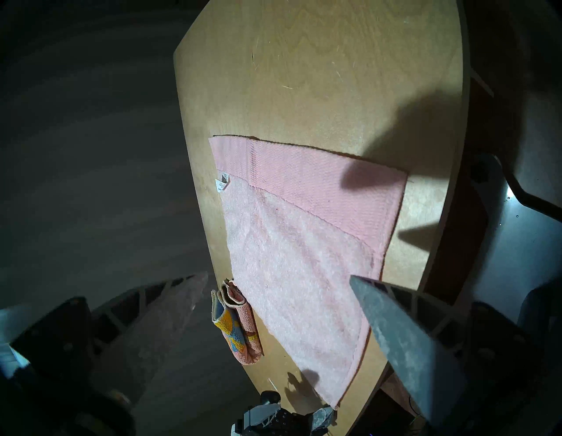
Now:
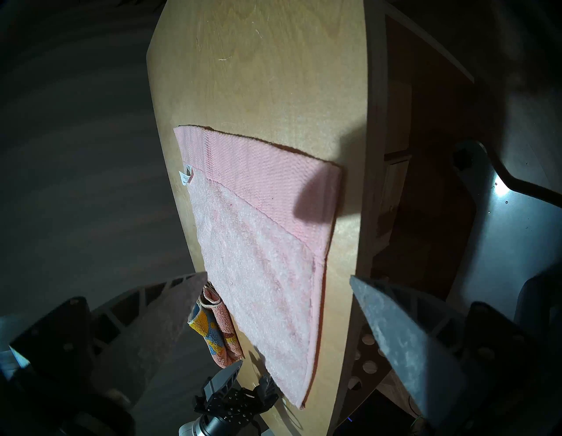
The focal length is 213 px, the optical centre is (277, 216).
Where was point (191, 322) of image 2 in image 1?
[216, 321]
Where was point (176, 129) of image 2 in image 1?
[211, 138]
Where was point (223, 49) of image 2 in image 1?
[289, 76]
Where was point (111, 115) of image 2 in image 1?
[129, 109]
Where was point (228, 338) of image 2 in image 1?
[250, 337]
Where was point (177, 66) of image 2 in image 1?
[220, 76]
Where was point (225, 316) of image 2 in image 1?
[249, 315]
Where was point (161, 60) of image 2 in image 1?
[195, 63]
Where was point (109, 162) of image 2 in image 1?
[126, 156]
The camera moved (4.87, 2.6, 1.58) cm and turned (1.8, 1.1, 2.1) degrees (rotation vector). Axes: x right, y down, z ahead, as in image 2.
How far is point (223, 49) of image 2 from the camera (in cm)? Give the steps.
Match in image 1: (289, 76)
Lens distortion: too large to triangulate
Depth by eye ≈ 16.4 cm
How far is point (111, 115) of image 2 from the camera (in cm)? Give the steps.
Match in image 1: (129, 109)
Lens distortion: too large to triangulate
Depth by eye ≈ 80.8 cm
